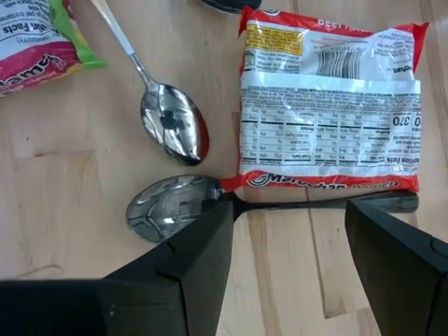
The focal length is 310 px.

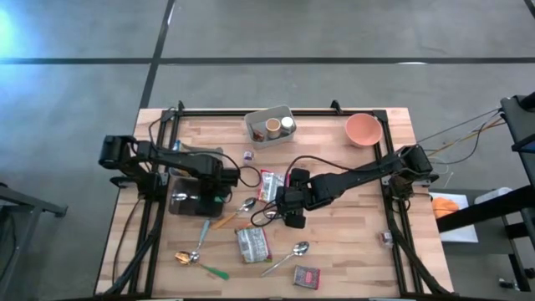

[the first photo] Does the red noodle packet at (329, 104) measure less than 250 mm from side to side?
yes
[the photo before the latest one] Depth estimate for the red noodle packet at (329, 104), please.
roughly 188 mm
